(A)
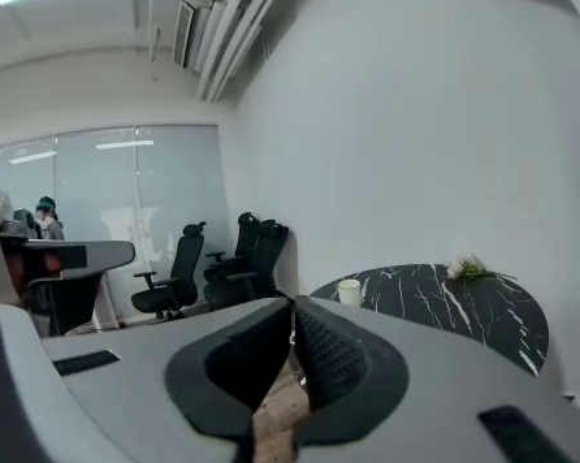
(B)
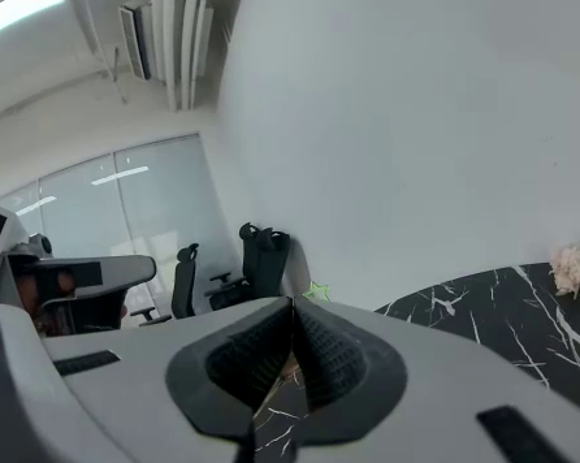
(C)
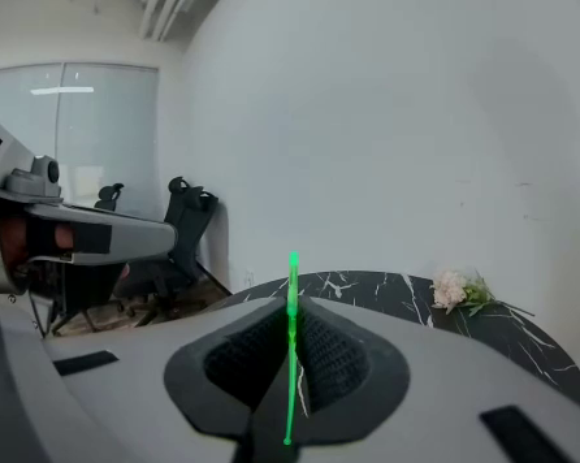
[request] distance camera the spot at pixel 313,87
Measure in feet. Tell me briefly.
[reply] 2.2ft.
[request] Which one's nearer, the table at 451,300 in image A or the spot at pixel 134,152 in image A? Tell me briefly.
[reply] the table at 451,300 in image A
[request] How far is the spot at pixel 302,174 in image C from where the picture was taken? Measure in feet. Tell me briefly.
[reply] About 2.8ft.
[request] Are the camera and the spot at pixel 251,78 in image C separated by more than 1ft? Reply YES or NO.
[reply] YES.
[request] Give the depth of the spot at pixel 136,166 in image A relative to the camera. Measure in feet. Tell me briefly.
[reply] The camera is 7.1ft from the spot at pixel 136,166 in image A.
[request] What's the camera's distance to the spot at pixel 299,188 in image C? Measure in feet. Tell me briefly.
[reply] I'd estimate 2.9ft.
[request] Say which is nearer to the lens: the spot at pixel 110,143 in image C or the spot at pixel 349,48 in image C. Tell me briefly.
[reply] The spot at pixel 349,48 in image C, by the look of it.
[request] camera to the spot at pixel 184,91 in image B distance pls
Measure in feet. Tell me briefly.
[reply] 6.4ft.
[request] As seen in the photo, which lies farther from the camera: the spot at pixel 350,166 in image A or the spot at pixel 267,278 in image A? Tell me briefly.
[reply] Probably the spot at pixel 267,278 in image A.
